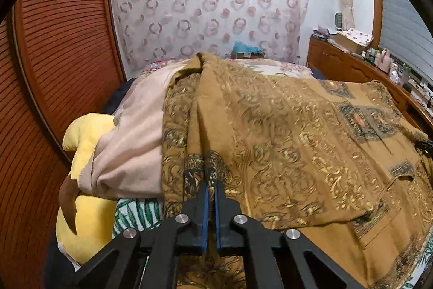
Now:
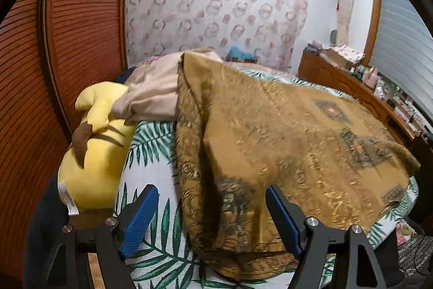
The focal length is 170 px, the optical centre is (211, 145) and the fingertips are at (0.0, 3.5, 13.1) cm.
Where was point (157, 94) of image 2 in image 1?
[133, 155]
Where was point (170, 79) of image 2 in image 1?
[151, 124]
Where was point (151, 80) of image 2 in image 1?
[125, 130]
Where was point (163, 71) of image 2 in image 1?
[144, 109]
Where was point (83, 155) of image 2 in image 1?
[73, 219]
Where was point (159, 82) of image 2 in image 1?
[135, 135]
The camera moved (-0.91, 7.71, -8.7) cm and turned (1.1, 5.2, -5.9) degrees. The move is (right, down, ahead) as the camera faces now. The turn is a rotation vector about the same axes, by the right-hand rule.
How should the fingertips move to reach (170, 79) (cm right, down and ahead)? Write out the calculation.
In image 1: (151, 124)
Lens distortion: too large to triangulate
Depth ≈ 23.9 cm
Right of the camera ≈ -6.3 cm
Down from the camera ≈ -9.9 cm
Offset = (right, down, depth) - fingertips = (-6.3, -9.9, 23.9) - (0.0, 3.5, 13.1) = (-6.3, -13.4, 10.8) cm
Would the fingertips close on that exact spot? no
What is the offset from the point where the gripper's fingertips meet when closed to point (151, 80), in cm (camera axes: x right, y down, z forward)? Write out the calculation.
In image 1: (125, 130)
Lens distortion: large, but it has little effect on this depth
Without the rotation = (125, 130) rotated by (-1.1, -5.2, 5.9) degrees = (107, 123)
Disparity in x = 107 - 151 = -44 px
Pixels from centre = 107 - 211 = -104 px
Depth = (focal length · move right - pixels from centre · move ahead) / disparity = (170 · (-0.91) - (-104) · (-8.7)) / (-44) = (-154.7 - 904.8) / (-44) = -1059.5 / (-44) = 24.1 cm
Right of the camera ≈ -9.4 cm
Down from the camera ≈ -10.1 cm
Offset = (right, down, depth) - fingertips = (-9.4, -10.1, 24.1) - (0.0, 3.5, 13.1) = (-9.4, -13.6, 11.0) cm
Would the fingertips close on that exact spot? no
